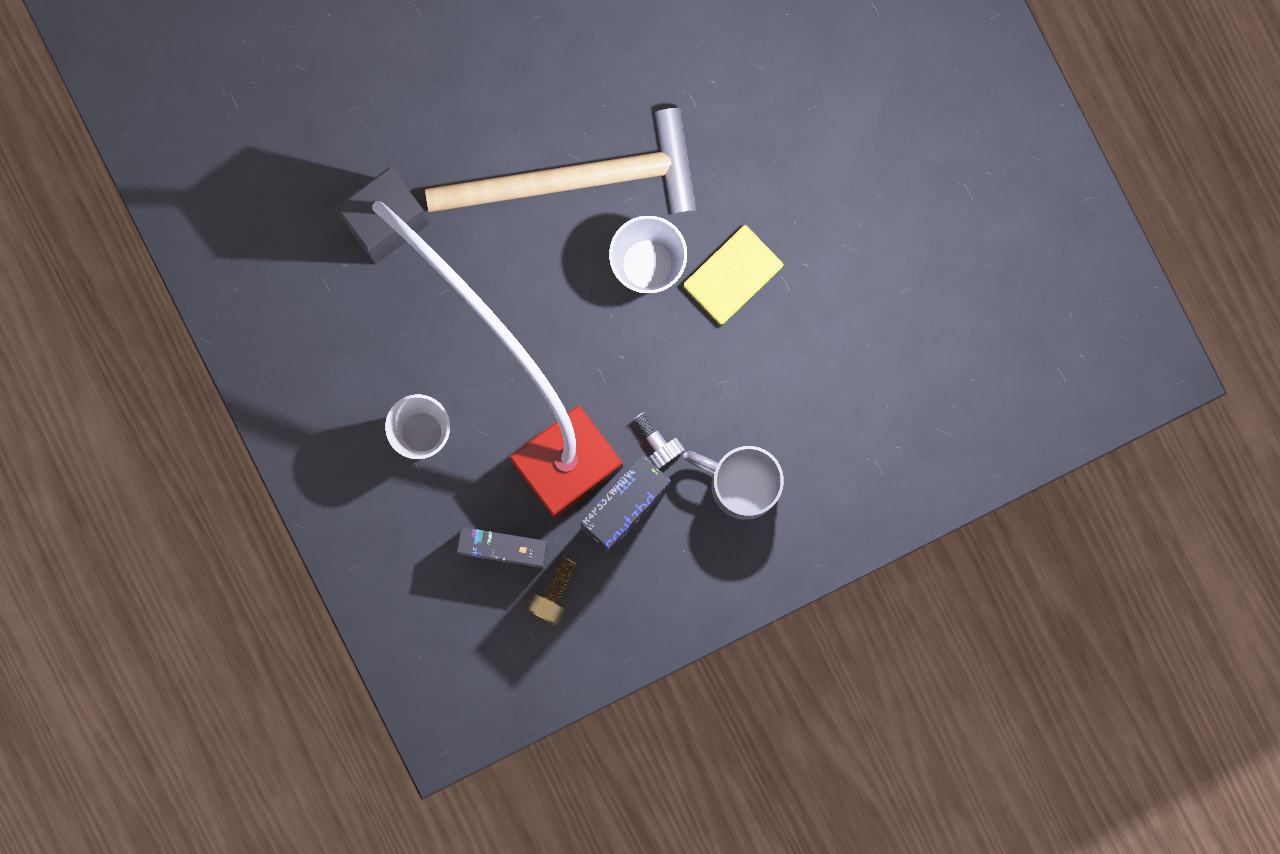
How far off is the box located at (502, 547) from whoever took this picture? In m, please.

4.58 metres.

Are the camera and the spot at pixel (738, 278) separated by more than 2 metres?

Yep.

Could you estimate how far the bolt located at (548, 601) is from the camera? In m, please.

4.61 metres.

What depth does the camera see the spot at pixel (1113, 695) at? In m, please.

5.40 metres.

Could you tell me how far apart the box located at (502, 547) and the bolt located at (548, 601) really are? In m, please.

0.08 metres.

In the actual world, the spot at pixel (693, 458) is how far from the hammer located at (587, 175)? In m, please.

0.33 metres.

